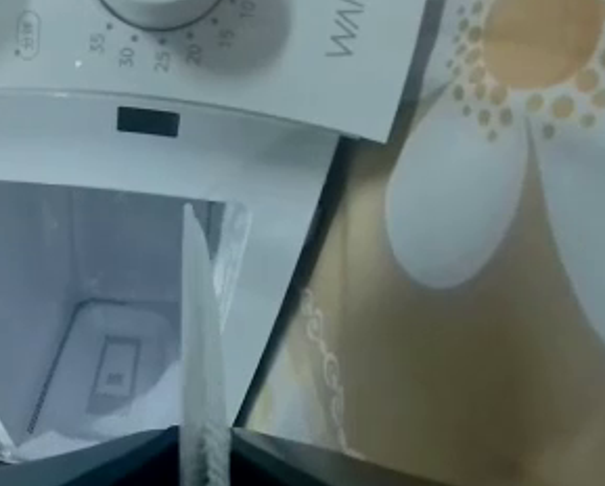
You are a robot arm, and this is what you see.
What distance separates the surface at (269,97) from the camera in centimeters? Use a full sentence. The distance between the lens and the surface at (269,97) is 9.2 cm.
Distance from camera: which is greater, the surface at (97,135) or the surface at (269,365)? Use a full sentence. Between the surface at (97,135) and the surface at (269,365), the object deeper in the scene is the surface at (269,365).
Please tell me the depth of the surface at (371,378) as seen from the camera. Measure in centimeters. Use a full sentence. In this image, the depth of the surface at (371,378) is roughly 12.6 cm.
how far the surface at (130,233) from the surface at (269,97)
Measure in centimeters. Use a full sentence. The distance of the surface at (130,233) from the surface at (269,97) is about 35.7 cm.
Could you figure out which of the surface at (279,135) and the surface at (444,74) is farther away? Use a full sentence. Of the surface at (279,135) and the surface at (444,74), the camera is farther from the surface at (279,135).
